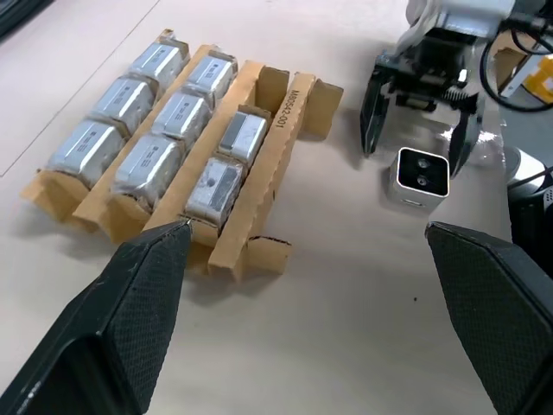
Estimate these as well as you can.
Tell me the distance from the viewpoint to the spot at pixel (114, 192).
19.2 centimetres.
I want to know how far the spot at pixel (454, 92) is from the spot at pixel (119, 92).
26.3 centimetres.
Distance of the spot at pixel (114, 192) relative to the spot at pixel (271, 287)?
11.0 centimetres.
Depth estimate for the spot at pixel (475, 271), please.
7.7 centimetres.
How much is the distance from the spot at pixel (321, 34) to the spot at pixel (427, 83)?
15.0 centimetres.
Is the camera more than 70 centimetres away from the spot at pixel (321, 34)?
No.
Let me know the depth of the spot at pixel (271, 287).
21.8 centimetres.
